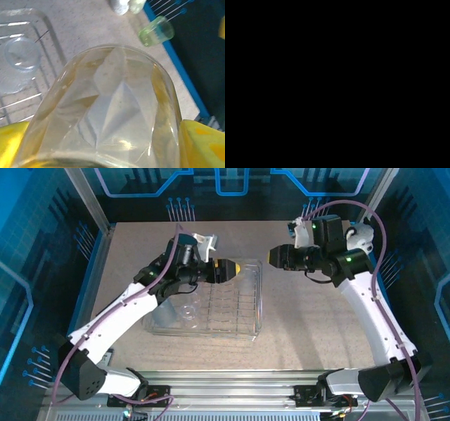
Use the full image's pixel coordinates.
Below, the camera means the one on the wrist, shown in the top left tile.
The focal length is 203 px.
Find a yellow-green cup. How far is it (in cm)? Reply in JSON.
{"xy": [156, 31], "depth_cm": 57.7}
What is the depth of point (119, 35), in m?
0.566
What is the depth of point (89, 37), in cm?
49.7
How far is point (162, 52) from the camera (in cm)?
66.0
